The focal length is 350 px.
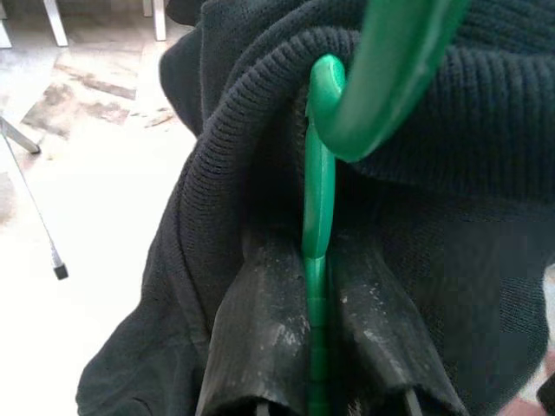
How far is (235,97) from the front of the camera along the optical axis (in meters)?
0.07

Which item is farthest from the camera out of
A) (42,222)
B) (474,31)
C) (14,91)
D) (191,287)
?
(14,91)

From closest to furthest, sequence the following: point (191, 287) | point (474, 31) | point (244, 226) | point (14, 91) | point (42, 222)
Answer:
point (474, 31)
point (244, 226)
point (191, 287)
point (42, 222)
point (14, 91)

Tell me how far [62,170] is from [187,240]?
1047mm

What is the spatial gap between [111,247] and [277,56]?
896 millimetres

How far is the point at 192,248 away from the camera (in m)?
0.10

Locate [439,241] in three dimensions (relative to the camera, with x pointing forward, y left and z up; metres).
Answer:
(0.091, -0.043, -0.008)

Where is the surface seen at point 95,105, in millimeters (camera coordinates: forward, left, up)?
(1147, 600, 345)

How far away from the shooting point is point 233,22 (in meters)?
0.09

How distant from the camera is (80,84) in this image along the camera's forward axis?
47.21 inches

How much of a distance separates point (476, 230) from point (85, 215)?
3.176 ft

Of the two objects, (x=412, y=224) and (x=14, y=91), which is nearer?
(x=412, y=224)

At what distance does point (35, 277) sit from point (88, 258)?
4.37 inches

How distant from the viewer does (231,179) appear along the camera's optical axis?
79 mm

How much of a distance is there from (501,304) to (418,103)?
0.07 metres

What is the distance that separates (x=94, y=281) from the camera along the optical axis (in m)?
0.80

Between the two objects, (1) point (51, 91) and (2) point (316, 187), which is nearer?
(2) point (316, 187)

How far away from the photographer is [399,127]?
0.06 meters

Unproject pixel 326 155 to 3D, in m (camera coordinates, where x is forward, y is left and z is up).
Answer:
(0.063, -0.009, 0.010)

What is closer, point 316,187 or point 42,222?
point 316,187

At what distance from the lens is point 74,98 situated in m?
1.15

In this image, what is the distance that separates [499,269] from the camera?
0.313 feet

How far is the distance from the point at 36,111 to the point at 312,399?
1.32m
